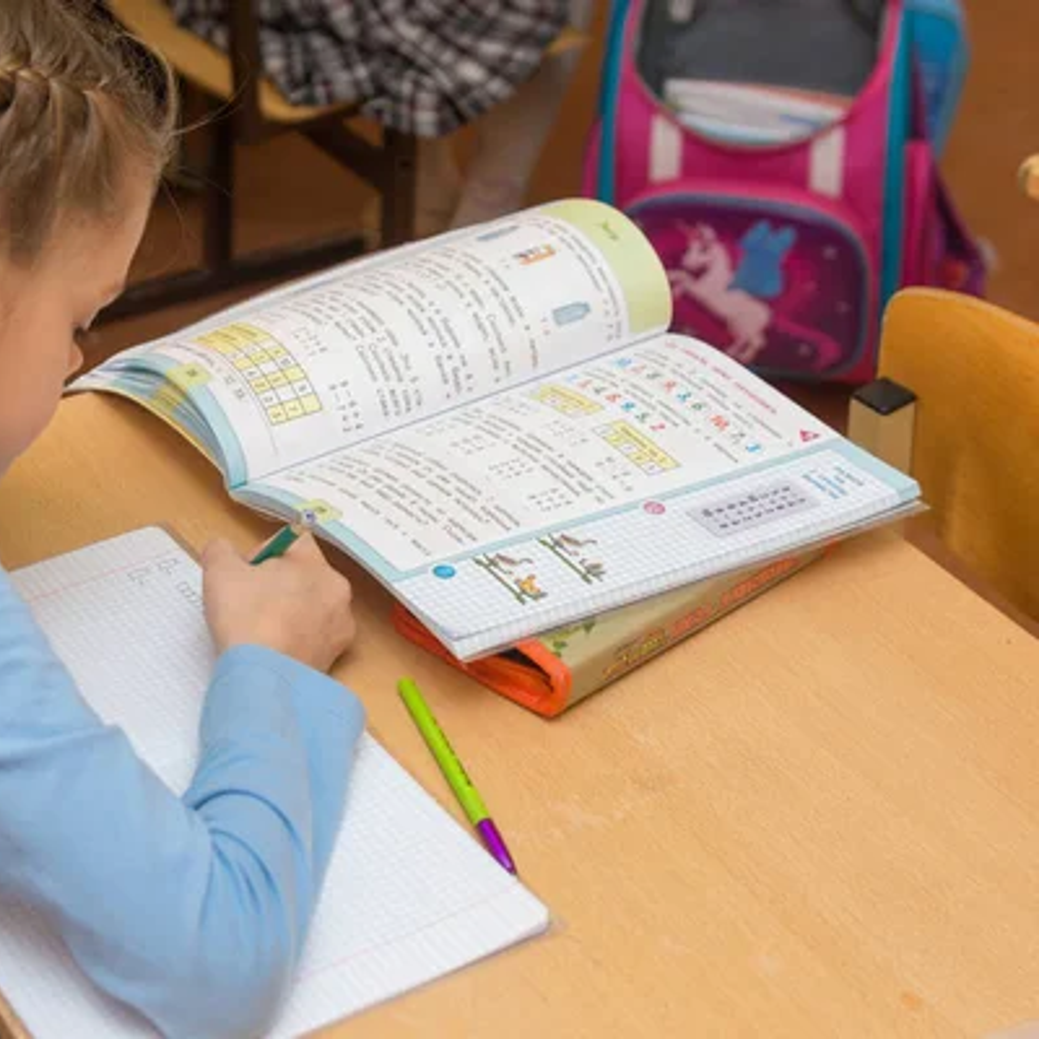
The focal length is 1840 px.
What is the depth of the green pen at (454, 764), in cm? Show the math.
Edge pixels: (402, 678), (511, 875)
Physical span across the view ≈ 10.8 cm
Span in pixels = sqrt((511 - 402)^2 + (875 - 678)^2) = 225 px
Distance from the camera = focal length * physical span / span in pixels = 1840 * 10.8 / 225 = 88.3 cm
